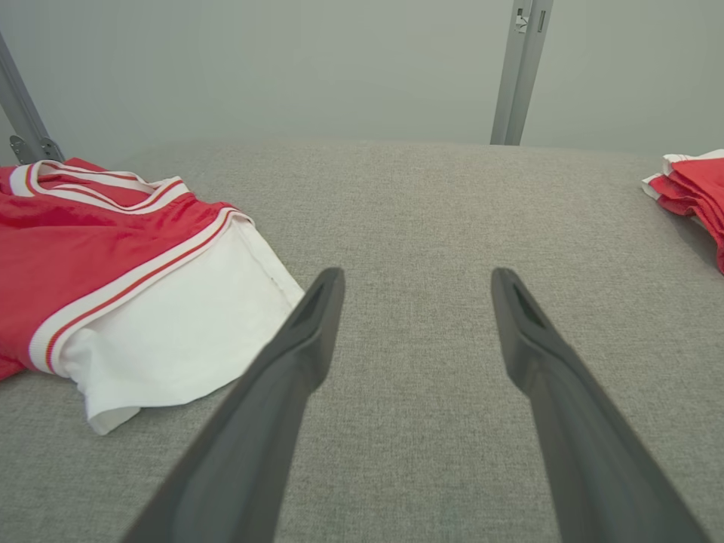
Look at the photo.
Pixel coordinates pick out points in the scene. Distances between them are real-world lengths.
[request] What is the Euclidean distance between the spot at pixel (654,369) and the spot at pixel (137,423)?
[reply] 0.273 m
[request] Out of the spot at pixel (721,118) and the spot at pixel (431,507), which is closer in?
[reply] The spot at pixel (431,507)
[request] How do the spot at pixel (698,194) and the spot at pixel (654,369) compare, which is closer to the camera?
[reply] The spot at pixel (654,369)
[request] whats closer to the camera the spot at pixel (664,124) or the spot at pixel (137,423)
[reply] The spot at pixel (137,423)
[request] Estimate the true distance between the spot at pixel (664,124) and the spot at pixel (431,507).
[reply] 0.766 m
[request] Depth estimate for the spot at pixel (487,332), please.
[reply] 0.214 m
